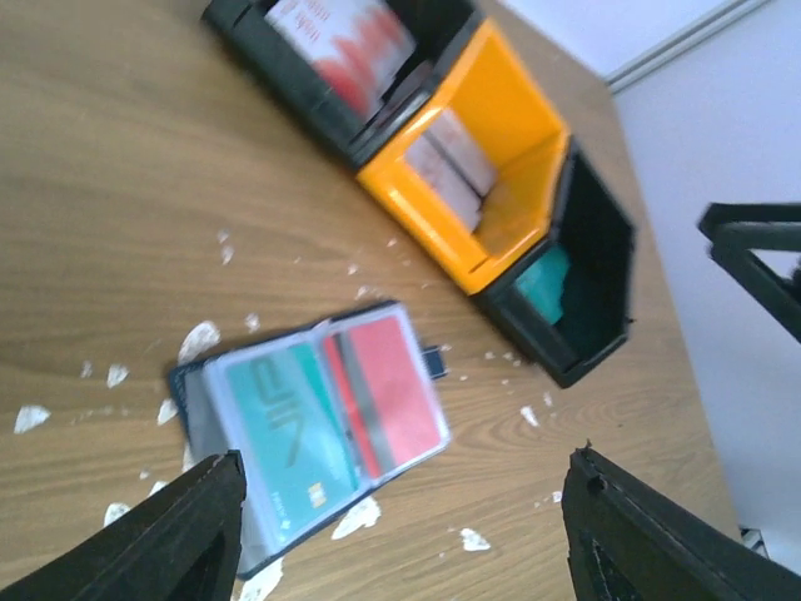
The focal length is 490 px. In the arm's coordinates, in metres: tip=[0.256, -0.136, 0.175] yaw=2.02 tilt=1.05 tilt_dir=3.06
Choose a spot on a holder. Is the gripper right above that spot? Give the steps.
Holder: at (313, 425)
Going straight down, the gripper lands at: (149, 501)
Offset right in the image ~ 0.071 m
Offset up in the image ~ 0.038 m
Image right, in the arm's axes = (cos(yaw), sin(yaw)) = (cos(2.02), sin(2.02)) = (-0.434, 0.901)
Image up, in the arm's axes = (-sin(yaw), cos(yaw)) = (-0.901, -0.434)
Move = offset right * image right + offset up * image up = 0.071 * (-0.434, 0.901) + 0.038 * (-0.901, -0.434) = (-0.065, 0.047) m
Target = tip + move = (0.256, -0.136) + (-0.065, 0.047) = (0.191, -0.089) m
Length of the move = sqrt((-0.065)**2 + 0.047**2) = 0.080 m
Lined up (within 0.02 m)? 0.080 >= 0.02, so no
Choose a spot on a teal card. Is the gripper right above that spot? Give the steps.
Teal card: at (269, 431)
Going straight down, the gripper lands at: (149, 501)
Offset right in the image ~ 0.047 m
Offset up in the image ~ 0.032 m
Image right, in the arm's axes = (cos(yaw), sin(yaw)) = (cos(2.02), sin(2.02)) = (-0.434, 0.901)
Image up, in the arm's axes = (-sin(yaw), cos(yaw)) = (-0.901, -0.434)
Move = offset right * image right + offset up * image up = 0.047 * (-0.434, 0.901) + 0.032 * (-0.901, -0.434) = (-0.049, 0.028) m
Target = tip + move = (0.256, -0.136) + (-0.049, 0.028) = (0.207, -0.108) m
Length of the move = sqrt((-0.049)**2 + 0.028**2) = 0.056 m
Lined up (within 0.02 m)? 0.056 >= 0.02, so no
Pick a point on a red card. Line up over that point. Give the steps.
Red card: at (394, 388)
Going straight down, the gripper lands at: (149, 501)
Offset right in the image ~ 0.124 m
Offset up in the image ~ 0.064 m
Image right, in the arm's axes = (cos(yaw), sin(yaw)) = (cos(2.02), sin(2.02)) = (-0.434, 0.901)
Image up, in the arm's axes = (-sin(yaw), cos(yaw)) = (-0.901, -0.434)
Move = offset right * image right + offset up * image up = 0.124 * (-0.434, 0.901) + 0.064 * (-0.901, -0.434) = (-0.111, 0.084) m
Target = tip + move = (0.256, -0.136) + (-0.111, 0.084) = (0.145, -0.052) m
Length of the move = sqrt((-0.111)**2 + 0.084**2) = 0.139 m
Lined up before the move (within 0.02 m)? 0.139 >= 0.02, so no
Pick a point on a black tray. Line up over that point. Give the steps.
Black tray: at (601, 238)
Going straight down, the gripper lands at: (149, 501)
Offset right in the image ~ 0.341 m
Offset up in the image ~ 0.231 m
Image right, in the arm's axes = (cos(yaw), sin(yaw)) = (cos(2.02), sin(2.02)) = (-0.434, 0.901)
Image up, in the arm's axes = (-sin(yaw), cos(yaw)) = (-0.901, -0.434)
Move = offset right * image right + offset up * image up = 0.341 * (-0.434, 0.901) + 0.231 * (-0.901, -0.434) = (-0.356, 0.207) m
Target = tip + move = (0.256, -0.136) + (-0.356, 0.207) = (-0.100, 0.071) m
Length of the move = sqrt((-0.356)**2 + 0.207**2) = 0.412 m
Lined up before the move (within 0.02 m)? 0.412 >= 0.02, so no
